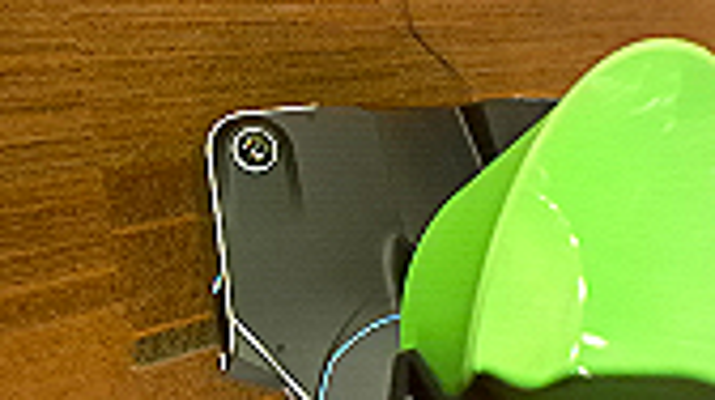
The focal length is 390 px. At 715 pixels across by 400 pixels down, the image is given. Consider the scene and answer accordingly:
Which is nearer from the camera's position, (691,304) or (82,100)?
(691,304)

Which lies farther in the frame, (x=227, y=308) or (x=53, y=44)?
(x=53, y=44)

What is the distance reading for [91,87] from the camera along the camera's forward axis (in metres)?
0.67

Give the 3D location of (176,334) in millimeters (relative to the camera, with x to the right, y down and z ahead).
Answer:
(-321, 239, 687)

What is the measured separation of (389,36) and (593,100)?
0.73 m

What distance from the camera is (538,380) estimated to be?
17.5 cm

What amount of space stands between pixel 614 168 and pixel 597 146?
1.4 centimetres

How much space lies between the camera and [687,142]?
0.16 metres

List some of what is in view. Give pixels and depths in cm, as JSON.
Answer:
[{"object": "brown carpet", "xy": [108, 95], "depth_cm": 66.7}, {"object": "lime green bowl", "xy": [576, 244], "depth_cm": 18.2}]

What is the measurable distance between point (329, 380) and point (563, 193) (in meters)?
0.34

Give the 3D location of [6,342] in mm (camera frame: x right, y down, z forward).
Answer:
(-580, 236, 637)

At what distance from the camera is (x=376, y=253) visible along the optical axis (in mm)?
479

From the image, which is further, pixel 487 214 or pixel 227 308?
pixel 227 308

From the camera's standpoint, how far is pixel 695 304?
0.17 meters

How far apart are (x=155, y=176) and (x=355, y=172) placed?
437mm

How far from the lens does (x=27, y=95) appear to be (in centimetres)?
66.2

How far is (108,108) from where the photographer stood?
0.65 metres

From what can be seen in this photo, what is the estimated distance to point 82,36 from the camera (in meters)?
0.71
